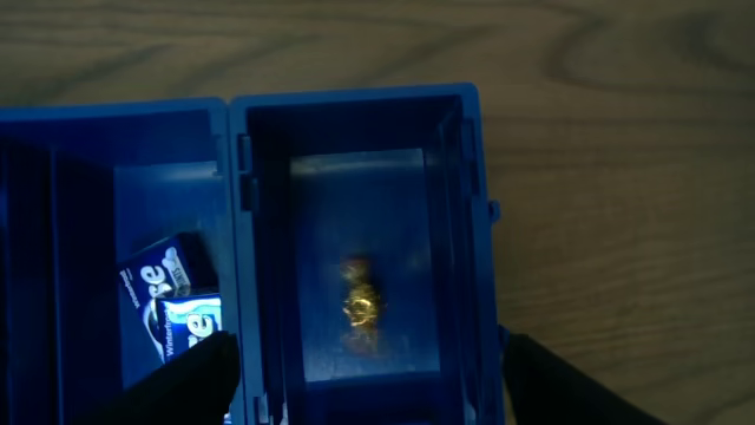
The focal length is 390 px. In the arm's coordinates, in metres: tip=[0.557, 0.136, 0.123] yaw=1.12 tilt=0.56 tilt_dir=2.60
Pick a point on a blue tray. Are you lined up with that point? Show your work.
Blue tray: at (313, 178)
Where the gripper would land: (364, 281)
Offset right in the picture ≈ -0.031 m
Offset up in the picture ≈ 0.060 m
Picture right, in the arm's axes = (cos(yaw), sin(yaw)) = (cos(1.12), sin(1.12)) = (0.436, 0.900)
Picture up, in the arm's axes = (-sin(yaw), cos(yaw)) = (-0.900, 0.436)
Move = offset right · picture right + offset up · picture up = -0.031 · (0.436, 0.900) + 0.060 · (-0.900, 0.436) = (-0.068, -0.002) m
Goal = tip + move = (0.557, 0.136) + (-0.068, -0.002) = (0.489, 0.134) m
Length of the move = √((-0.068)² + (-0.002)²) = 0.068 m
Lined up (within 0.02 m)? 0.068 ≥ 0.02, so no
